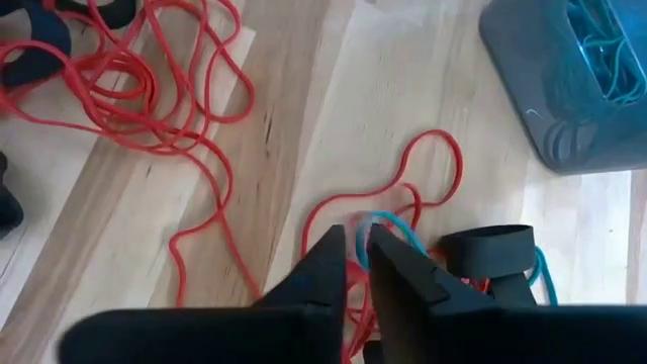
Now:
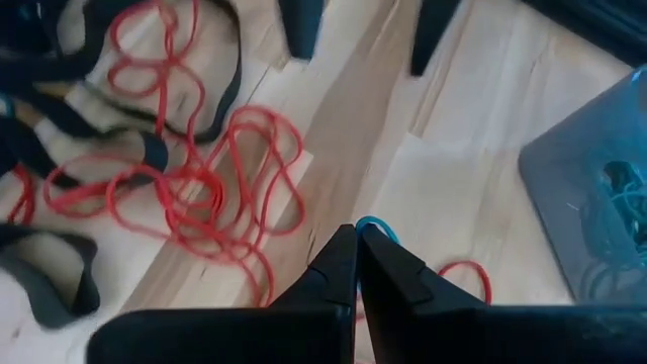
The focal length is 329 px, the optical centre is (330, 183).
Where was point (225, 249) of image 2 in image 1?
[168, 140]
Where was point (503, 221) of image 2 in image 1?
[468, 88]
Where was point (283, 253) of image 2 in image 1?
[238, 142]
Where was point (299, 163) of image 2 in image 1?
[240, 41]
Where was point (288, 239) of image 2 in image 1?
[242, 125]
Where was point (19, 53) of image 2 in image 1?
out of view
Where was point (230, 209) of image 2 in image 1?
[167, 98]
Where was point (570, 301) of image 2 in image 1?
[536, 160]
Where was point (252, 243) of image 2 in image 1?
[199, 132]
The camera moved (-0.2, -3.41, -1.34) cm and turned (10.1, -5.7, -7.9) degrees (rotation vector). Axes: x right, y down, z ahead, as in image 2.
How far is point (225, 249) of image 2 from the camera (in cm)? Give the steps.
Match in image 1: (168, 140)
Lens distortion: small
Corrected for the turn = (168, 140) rotated by (-10.1, 5.7, 7.9) degrees = (212, 180)
Disparity in y = 180 - 249 = -69 px
Pixels from centre = 180 - 183 = -3 px
Depth = (focal length · move down - pixels from centre · move ahead) / disparity = (329 · (-3.41) - (-3) · (-1.34)) / (-69) = (-1121.89 - 4.02) / (-69) = -1125.91 / (-69) = 16.3 cm
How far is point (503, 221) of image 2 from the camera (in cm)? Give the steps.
Match in image 1: (468, 88)
Lens distortion: small
Corrected for the turn = (468, 88) rotated by (-10.1, 5.7, 7.9) degrees = (512, 167)
Disparity in y = 167 - 221 = -54 px
Pixels from centre = 167 - 183 = -16 px
Depth = (focal length · move down - pixels from centre · move ahead) / disparity = (329 · (-3.41) - (-16) · (-1.34)) / (-54) = (-1121.89 - 21.44) / (-54) = -1143.33 / (-54) = 21.2 cm
